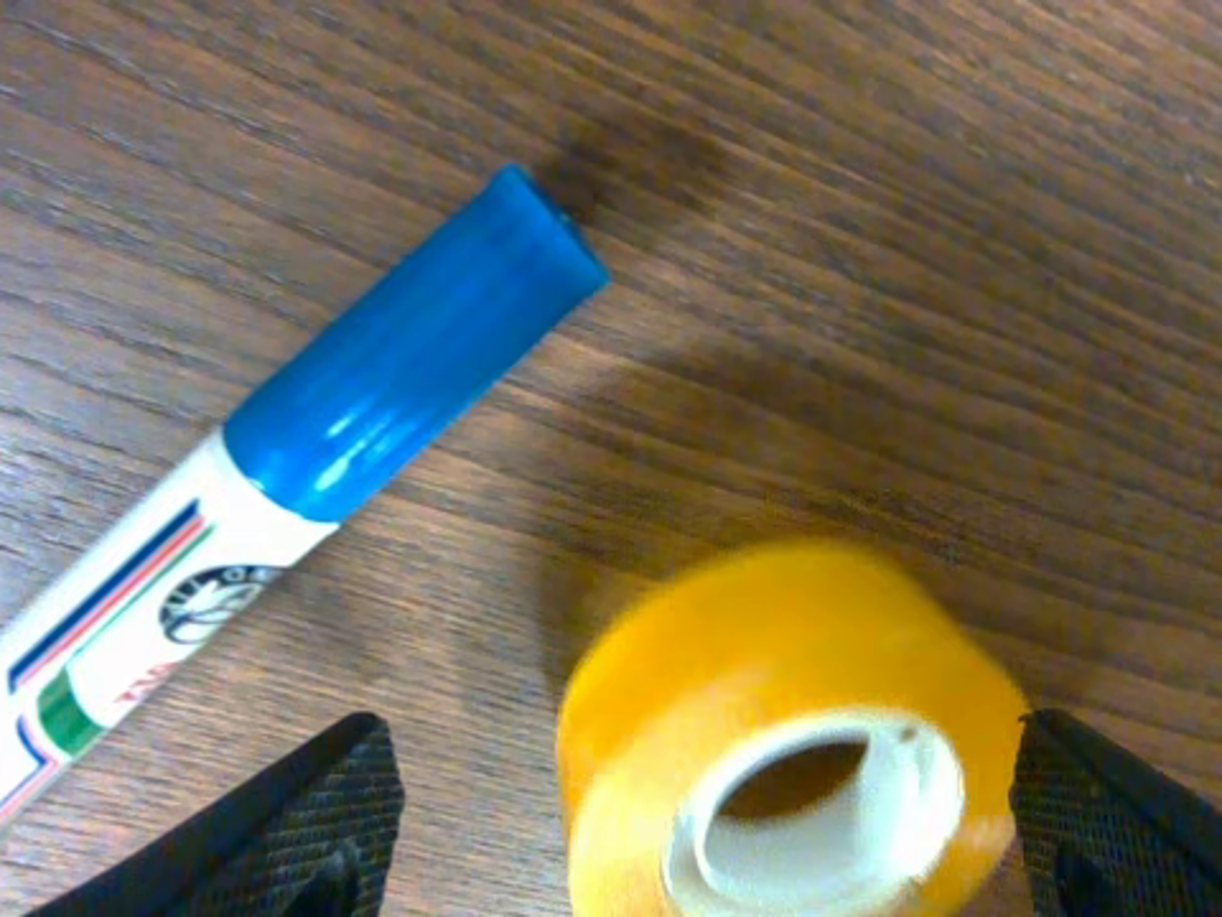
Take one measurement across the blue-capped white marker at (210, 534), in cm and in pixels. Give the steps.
Actual span ≈ 1.4 cm
Endpoints: (162, 481), (259, 589)
Apparent span = √((259 - 162)² + (589 - 481)²) = 145 px
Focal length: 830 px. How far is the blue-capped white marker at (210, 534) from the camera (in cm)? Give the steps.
Depth = focal length × actual span / apparent span = 830 × 1.4 / 145 = 8.0 cm
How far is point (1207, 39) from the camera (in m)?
0.088
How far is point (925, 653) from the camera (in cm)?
9.6
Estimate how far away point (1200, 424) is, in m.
0.105
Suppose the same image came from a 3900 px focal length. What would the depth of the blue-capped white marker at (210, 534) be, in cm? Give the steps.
Depth = focal length × actual span / apparent span = 3900 × 1.4 / 145 = 37.7 cm
